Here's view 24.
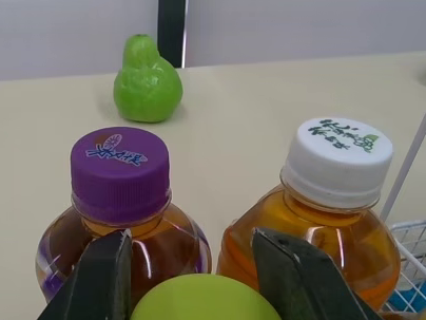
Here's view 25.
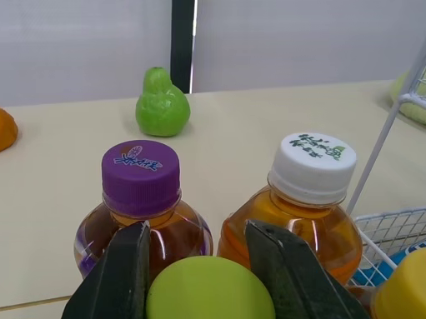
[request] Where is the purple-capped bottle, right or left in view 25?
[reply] left
